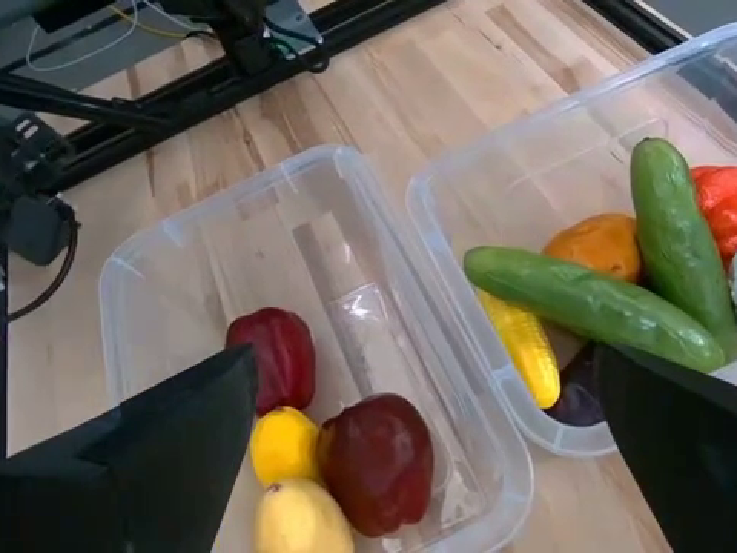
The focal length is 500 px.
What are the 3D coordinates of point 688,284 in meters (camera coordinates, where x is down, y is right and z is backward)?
(0.005, 0.202, -0.305)

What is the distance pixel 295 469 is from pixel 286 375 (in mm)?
66

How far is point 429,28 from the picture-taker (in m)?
0.60

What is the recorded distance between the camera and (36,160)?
1.512 ft

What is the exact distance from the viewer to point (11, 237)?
0.43 m

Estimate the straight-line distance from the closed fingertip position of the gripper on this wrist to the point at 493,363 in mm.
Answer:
132

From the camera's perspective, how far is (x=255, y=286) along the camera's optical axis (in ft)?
1.56

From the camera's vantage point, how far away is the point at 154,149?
2.015ft

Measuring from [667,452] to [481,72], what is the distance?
1.728ft

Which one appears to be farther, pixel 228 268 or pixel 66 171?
pixel 66 171

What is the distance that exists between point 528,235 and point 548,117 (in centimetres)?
14.8

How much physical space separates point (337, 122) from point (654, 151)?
33.9 cm

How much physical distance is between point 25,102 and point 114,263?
0.33 meters

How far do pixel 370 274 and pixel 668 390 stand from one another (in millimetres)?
373

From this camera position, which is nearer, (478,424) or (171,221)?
(478,424)

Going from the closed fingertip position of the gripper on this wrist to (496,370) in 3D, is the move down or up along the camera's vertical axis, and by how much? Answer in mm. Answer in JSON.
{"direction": "down", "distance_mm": 25}

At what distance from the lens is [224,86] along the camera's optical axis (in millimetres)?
610

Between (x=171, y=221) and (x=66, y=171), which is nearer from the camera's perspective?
(x=171, y=221)

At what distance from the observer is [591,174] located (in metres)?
0.44

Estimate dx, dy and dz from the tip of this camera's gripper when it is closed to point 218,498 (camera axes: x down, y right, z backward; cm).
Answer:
(2.0, -4.1, 2.0)

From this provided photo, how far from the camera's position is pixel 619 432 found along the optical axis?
0.10 m

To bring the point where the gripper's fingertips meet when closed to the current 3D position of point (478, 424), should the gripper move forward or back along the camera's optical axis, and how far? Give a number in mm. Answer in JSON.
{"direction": "forward", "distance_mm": 120}

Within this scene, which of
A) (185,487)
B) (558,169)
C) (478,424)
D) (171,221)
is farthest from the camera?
(558,169)

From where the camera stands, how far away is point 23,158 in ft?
1.46

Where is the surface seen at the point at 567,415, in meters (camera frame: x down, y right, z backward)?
(0.088, 0.127, -0.312)

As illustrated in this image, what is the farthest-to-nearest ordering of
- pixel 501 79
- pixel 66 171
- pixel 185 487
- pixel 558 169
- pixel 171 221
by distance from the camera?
1. pixel 66 171
2. pixel 501 79
3. pixel 558 169
4. pixel 171 221
5. pixel 185 487

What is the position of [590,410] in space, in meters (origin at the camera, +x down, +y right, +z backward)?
(0.086, 0.142, -0.312)
